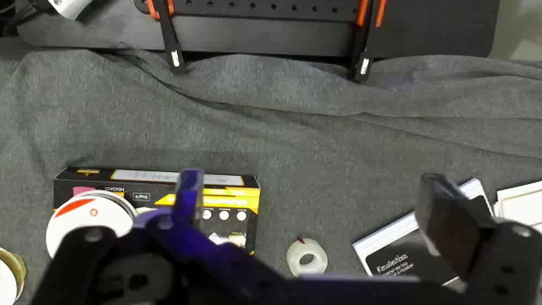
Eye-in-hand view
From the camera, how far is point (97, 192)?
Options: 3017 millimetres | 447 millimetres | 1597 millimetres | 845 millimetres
447 millimetres
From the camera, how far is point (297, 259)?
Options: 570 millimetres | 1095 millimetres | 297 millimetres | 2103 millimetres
570 millimetres
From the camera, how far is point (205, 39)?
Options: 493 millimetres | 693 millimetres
493 millimetres
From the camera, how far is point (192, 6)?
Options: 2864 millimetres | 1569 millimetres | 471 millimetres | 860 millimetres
471 millimetres
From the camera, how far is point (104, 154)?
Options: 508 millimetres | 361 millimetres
508 millimetres
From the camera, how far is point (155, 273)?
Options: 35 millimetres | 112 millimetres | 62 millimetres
112 millimetres
